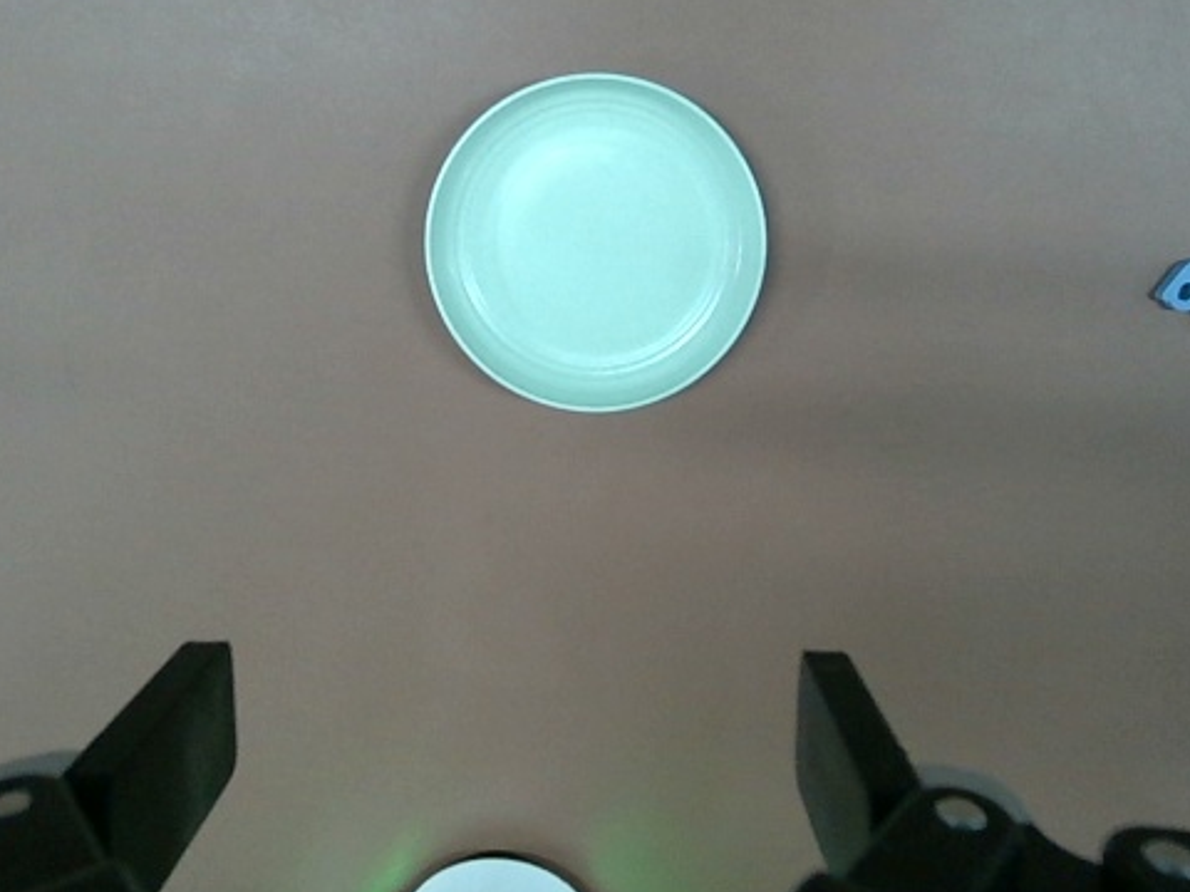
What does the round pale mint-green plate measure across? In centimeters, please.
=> 19.8 centimeters
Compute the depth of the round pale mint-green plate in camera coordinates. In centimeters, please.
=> 58.0 centimeters
